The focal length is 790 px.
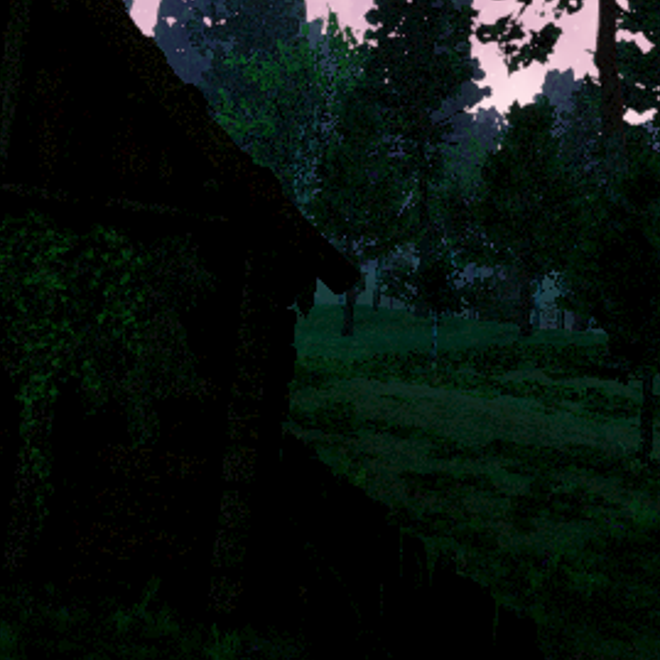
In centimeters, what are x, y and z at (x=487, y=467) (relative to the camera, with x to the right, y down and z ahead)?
(248, 218, 1509)

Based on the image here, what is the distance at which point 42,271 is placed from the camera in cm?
723

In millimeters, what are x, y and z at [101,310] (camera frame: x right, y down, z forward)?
(-2189, -173, 7405)

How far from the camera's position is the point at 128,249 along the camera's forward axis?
7.42 metres

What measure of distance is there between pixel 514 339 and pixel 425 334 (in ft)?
23.7

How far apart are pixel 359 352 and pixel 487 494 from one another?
93.7 feet

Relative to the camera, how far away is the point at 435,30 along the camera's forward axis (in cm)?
5174

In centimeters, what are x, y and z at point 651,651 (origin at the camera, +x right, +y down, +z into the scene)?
(237, 240, 754)

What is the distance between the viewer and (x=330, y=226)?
4591 cm

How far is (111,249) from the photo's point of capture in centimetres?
741

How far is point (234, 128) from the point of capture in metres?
62.1

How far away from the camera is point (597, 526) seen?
36.6 feet

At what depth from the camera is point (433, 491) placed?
40.4ft

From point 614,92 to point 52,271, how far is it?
30.7 m

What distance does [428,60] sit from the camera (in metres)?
47.3

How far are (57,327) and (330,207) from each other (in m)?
39.4
